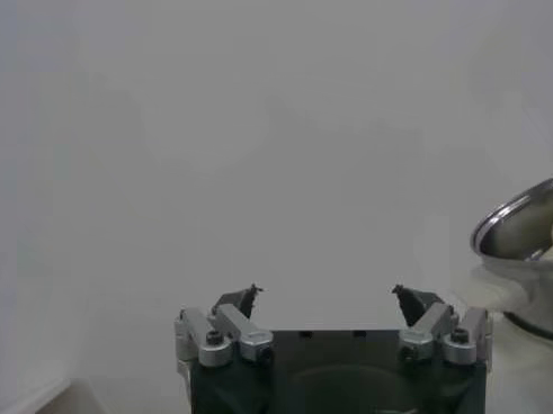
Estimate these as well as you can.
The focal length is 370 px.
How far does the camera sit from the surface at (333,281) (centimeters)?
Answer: 57.4
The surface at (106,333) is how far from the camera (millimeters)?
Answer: 613
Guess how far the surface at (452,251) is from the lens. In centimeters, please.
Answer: 55.6
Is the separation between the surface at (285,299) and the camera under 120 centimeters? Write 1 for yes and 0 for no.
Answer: 1
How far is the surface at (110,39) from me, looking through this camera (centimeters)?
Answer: 57.8
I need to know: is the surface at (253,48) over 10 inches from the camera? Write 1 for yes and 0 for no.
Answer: 1
